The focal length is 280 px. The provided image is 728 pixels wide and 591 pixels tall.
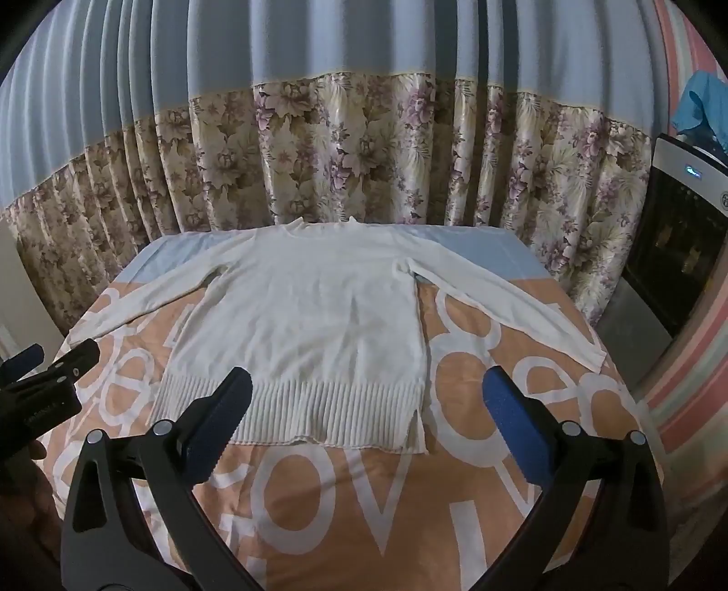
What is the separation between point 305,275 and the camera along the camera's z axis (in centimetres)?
50.3

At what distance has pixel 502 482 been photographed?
0.695ft

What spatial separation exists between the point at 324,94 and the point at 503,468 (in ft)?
2.88

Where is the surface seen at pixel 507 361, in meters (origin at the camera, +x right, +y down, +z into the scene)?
(0.196, 0.097, 0.341)

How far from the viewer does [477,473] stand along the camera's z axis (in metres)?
0.22

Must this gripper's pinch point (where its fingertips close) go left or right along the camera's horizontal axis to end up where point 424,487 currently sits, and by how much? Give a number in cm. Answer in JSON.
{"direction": "right", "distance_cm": 5.8}

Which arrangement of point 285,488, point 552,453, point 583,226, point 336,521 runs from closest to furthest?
point 552,453
point 336,521
point 285,488
point 583,226

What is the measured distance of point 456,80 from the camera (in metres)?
0.58

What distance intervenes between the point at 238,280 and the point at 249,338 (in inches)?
6.26

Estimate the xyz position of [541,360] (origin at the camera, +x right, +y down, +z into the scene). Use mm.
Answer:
(254, 100, 336)

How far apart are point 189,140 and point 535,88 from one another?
1091 mm

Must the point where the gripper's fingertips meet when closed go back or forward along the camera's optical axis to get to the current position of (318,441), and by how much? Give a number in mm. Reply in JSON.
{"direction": "forward", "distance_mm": 130}

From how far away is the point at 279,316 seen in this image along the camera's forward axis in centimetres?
41.6

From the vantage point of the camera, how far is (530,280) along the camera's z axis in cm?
48.9

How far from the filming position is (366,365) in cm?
34.2

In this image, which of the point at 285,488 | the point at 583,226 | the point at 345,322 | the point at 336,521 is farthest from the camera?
the point at 583,226

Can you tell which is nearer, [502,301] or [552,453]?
[552,453]

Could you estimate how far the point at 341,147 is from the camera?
683mm

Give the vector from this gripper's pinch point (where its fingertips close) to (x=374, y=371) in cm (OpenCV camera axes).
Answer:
(1.2, 6.3, 20.6)

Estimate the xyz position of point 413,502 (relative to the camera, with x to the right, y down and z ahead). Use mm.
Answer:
(47, 201, 209)

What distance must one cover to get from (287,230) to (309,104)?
42.4 centimetres

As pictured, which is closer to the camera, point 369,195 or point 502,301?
point 502,301

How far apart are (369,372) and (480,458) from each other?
0.17 m

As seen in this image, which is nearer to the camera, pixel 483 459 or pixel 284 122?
pixel 483 459

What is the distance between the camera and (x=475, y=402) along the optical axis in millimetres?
296

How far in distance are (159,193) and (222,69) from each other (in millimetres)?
481

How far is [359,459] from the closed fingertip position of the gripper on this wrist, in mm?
179
